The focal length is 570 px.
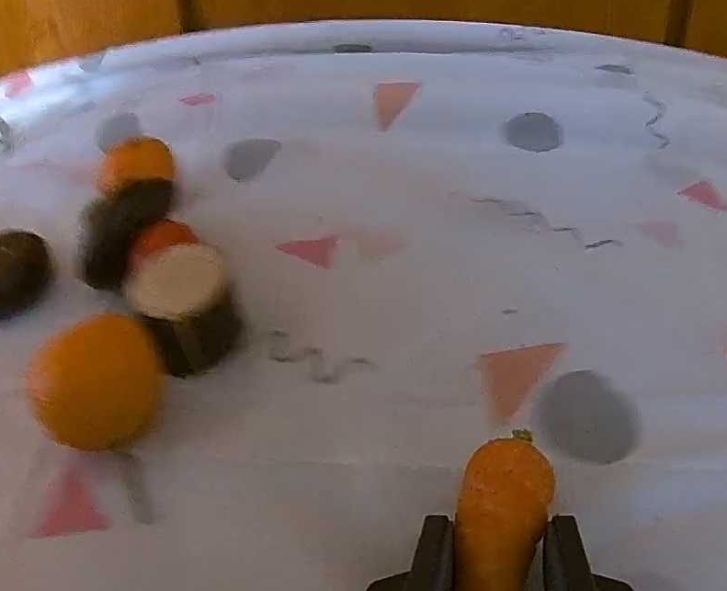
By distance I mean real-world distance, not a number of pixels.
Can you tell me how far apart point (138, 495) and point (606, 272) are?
0.562 feet

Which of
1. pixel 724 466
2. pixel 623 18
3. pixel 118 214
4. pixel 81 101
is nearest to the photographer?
pixel 724 466

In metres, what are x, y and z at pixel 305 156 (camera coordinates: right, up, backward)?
(-0.030, 0.067, -0.271)

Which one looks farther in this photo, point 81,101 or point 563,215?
point 81,101

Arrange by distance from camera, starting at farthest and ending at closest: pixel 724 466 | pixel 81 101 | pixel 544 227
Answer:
1. pixel 81 101
2. pixel 544 227
3. pixel 724 466

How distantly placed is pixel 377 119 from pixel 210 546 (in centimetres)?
21.7

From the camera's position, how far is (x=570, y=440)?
0.139 meters

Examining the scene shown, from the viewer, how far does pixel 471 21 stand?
390 mm

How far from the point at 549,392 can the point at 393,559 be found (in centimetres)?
6.6

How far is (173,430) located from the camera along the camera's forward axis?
15.6 centimetres

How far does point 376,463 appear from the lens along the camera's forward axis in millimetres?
141

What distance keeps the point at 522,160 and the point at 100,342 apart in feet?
0.651

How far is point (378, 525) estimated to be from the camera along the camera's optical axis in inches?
5.02

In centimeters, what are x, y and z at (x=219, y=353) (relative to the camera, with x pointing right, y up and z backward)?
(-4.6, -1.7, -17.3)

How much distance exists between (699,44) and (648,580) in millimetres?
413

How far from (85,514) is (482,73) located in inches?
12.73

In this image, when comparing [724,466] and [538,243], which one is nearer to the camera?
[724,466]

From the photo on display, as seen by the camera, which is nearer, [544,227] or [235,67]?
[544,227]

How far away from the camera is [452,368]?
0.164m

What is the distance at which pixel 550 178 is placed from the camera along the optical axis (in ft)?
0.799

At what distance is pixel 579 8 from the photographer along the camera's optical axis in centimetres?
36.5

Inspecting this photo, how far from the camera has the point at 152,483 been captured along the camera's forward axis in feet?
0.468

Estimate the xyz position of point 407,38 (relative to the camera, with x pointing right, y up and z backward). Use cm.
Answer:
(2.3, 19.0, -38.6)
